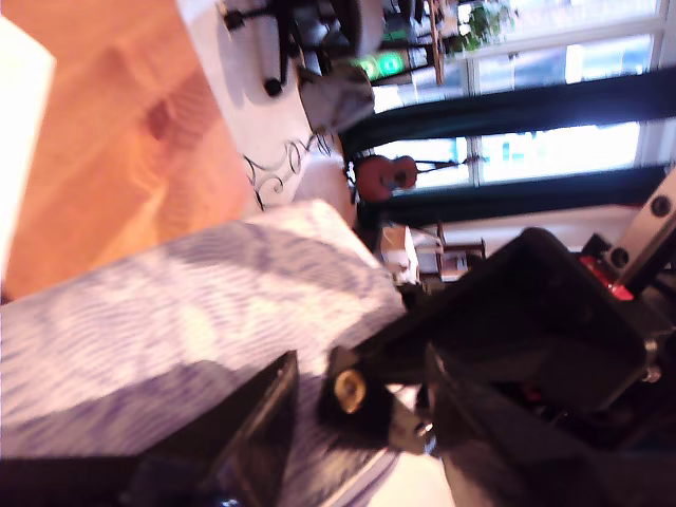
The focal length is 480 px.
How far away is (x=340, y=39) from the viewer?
2.676 meters

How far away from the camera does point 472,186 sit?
11.945 ft

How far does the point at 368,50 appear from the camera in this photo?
2251 millimetres

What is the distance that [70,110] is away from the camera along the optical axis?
0.913 feet

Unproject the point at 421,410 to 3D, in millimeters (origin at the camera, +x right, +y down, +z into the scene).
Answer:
(24, 48, 152)

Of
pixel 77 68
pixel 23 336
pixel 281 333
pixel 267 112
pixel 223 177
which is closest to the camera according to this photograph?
pixel 23 336

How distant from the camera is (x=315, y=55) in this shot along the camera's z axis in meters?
2.818

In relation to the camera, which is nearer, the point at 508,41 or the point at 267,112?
the point at 267,112

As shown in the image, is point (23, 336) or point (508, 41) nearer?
point (23, 336)

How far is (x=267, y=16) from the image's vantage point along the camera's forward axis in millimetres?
2389

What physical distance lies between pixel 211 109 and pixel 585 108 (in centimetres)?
320.8

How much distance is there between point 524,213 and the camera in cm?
361.3

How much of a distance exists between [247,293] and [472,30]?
3.625 metres

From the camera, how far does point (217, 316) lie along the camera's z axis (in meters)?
0.139

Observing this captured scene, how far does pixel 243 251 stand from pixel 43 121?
7.32 inches

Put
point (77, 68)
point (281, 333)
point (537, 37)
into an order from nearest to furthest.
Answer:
point (281, 333) < point (77, 68) < point (537, 37)

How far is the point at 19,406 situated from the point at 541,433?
11.4 centimetres

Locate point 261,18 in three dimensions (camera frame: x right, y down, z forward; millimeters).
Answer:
(-405, -1162, 2318)

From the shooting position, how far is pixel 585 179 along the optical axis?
11.345ft

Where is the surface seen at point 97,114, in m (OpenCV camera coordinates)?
(-0.154, -0.090, 0.299)

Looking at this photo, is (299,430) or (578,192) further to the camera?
(578,192)

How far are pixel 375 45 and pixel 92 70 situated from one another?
7.245ft

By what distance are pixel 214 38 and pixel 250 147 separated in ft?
1.520
